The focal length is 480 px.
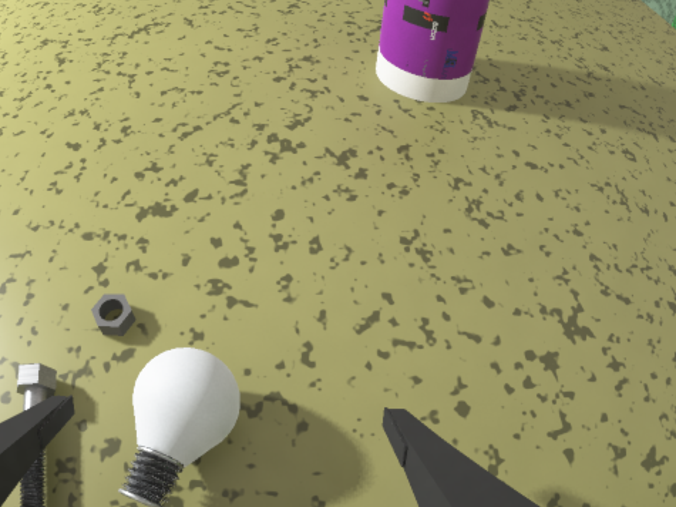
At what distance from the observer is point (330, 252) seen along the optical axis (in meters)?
0.181

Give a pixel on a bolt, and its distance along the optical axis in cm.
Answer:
[33,486], 10.7 cm

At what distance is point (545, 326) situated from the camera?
170mm

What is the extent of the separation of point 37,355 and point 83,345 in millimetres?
18

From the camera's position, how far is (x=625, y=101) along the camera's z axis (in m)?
0.284

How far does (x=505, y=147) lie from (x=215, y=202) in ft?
0.480

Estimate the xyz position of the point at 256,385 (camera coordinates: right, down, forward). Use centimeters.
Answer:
(-2.5, 4.1, 14.6)

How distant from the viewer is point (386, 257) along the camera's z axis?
18.2cm

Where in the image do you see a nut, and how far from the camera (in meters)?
(107, 308), 0.152 meters

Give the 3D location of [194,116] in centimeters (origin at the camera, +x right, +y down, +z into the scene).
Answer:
(-7.0, -6.8, 22.5)

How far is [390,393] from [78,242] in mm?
130

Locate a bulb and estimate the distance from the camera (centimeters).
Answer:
(178,419), 11.0 centimeters

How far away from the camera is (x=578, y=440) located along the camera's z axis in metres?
0.143

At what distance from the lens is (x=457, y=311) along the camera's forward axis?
0.560 feet

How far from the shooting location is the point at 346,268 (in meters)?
0.177

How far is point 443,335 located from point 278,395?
60 mm

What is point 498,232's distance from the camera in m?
0.196
